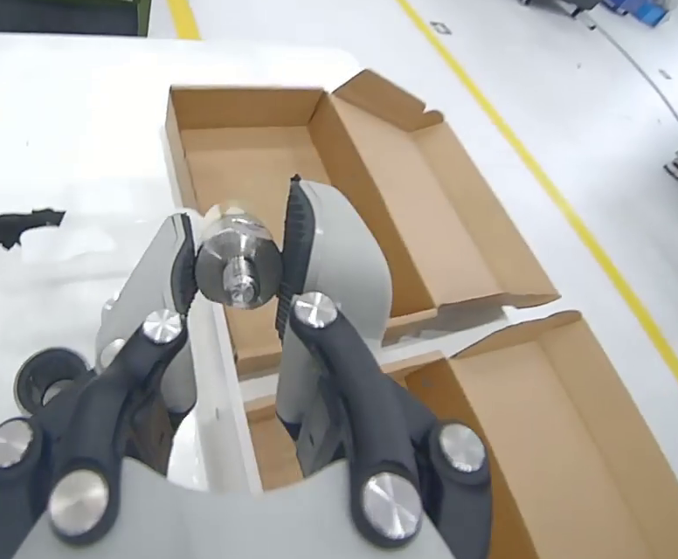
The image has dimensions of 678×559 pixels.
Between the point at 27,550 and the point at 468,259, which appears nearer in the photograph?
the point at 27,550

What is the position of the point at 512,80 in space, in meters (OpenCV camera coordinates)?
(0.854, -0.976, 2.087)

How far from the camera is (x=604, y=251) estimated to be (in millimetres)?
1693

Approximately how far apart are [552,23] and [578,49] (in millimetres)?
278

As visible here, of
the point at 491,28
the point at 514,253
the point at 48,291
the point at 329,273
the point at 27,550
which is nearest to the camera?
the point at 27,550

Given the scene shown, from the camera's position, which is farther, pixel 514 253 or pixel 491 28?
pixel 491 28

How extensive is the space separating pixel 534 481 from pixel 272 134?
1.528 ft

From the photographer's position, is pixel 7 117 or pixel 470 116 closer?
pixel 7 117

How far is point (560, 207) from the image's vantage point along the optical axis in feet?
5.632

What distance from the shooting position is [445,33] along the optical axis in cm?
208.7

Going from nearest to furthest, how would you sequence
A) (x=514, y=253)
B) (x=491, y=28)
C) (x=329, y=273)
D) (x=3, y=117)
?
(x=329, y=273) < (x=3, y=117) < (x=514, y=253) < (x=491, y=28)

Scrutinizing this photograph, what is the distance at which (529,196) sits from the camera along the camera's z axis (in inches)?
65.60

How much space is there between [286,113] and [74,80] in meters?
0.283

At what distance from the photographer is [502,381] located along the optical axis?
1.501 ft

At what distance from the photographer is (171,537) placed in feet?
0.185

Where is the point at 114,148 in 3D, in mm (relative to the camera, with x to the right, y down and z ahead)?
(-266, -152, 438)

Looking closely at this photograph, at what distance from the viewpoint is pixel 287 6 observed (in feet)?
5.532

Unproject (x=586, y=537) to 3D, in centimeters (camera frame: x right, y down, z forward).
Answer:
(21.7, 22.8, 42.8)

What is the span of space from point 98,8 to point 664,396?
7.202 ft

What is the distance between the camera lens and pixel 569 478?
1.491 ft

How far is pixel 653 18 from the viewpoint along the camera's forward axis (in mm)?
3375

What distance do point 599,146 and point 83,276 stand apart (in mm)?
2356

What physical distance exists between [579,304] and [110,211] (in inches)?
58.80
